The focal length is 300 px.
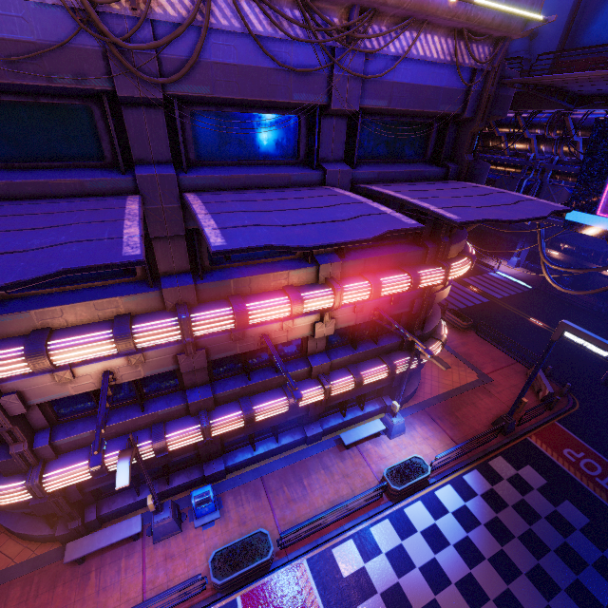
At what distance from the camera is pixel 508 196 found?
8531 millimetres

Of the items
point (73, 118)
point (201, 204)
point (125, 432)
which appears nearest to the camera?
point (201, 204)

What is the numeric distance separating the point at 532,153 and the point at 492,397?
1379 centimetres

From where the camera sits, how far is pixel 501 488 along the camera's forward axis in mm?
14414

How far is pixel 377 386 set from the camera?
15977 millimetres

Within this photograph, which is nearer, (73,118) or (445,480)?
(73,118)

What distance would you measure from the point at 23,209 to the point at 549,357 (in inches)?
1174

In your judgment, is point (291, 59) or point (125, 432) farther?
point (125, 432)

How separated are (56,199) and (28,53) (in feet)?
8.29

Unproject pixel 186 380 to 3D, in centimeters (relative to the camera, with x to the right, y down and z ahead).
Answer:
(-430, 280, 1113)

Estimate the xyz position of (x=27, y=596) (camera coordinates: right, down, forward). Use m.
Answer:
(-9.54, 10.06, 10.47)

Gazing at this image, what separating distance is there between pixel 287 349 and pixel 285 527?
24.0ft

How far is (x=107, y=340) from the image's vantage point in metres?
7.90

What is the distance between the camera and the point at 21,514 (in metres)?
11.9

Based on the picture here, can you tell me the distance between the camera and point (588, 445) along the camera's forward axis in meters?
16.6

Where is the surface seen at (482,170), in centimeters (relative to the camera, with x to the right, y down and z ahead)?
(690, -517, 1177)

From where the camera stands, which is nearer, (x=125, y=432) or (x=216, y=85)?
(x=216, y=85)

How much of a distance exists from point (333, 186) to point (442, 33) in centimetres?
477

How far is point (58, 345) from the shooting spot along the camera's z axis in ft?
24.7

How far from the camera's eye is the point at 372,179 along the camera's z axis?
32.2ft

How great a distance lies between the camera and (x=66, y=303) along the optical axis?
786 cm

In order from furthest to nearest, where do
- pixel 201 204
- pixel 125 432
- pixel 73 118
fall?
pixel 125 432 → pixel 73 118 → pixel 201 204

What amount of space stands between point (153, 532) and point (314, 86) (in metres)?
16.0
